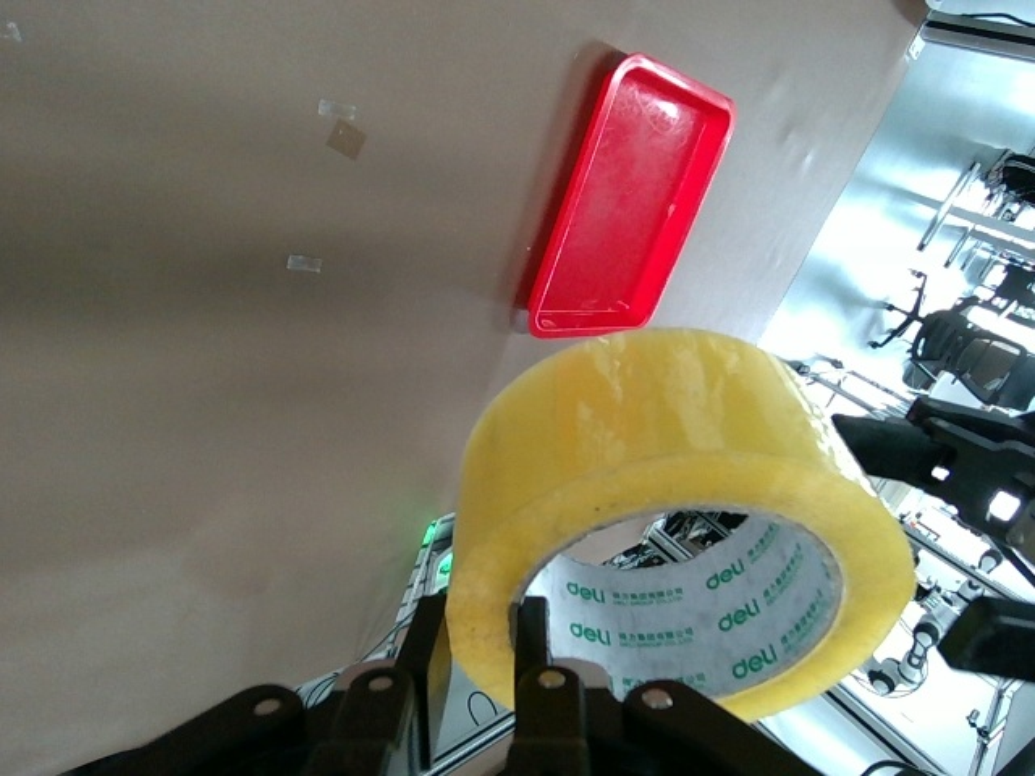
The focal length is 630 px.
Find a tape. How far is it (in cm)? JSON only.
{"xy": [637, 424], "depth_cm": 12.8}
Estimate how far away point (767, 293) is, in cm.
127.7
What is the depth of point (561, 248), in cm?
74.9
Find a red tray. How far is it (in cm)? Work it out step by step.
Location: (655, 141)
Opposite edges: (576, 336), (681, 74)
Size in pixels = √((681 - 576)² + (336 - 74)²) = 282 px
True size ≈ 33.3 cm
Distance from the camera = focal length · true size / size in pixels = 630 · 33.3 / 282 = 74.4 cm
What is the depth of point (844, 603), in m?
0.148
